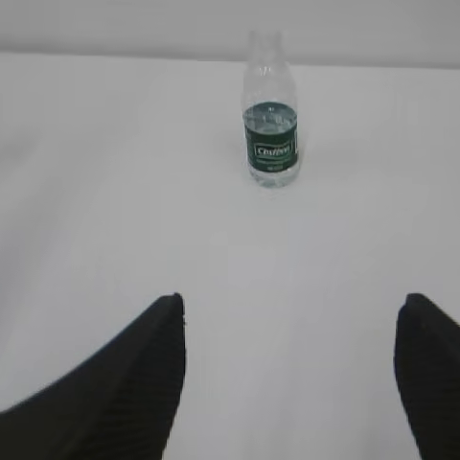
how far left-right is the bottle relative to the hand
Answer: Left 1.1 centimeters
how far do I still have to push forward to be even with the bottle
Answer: 36.7 centimeters
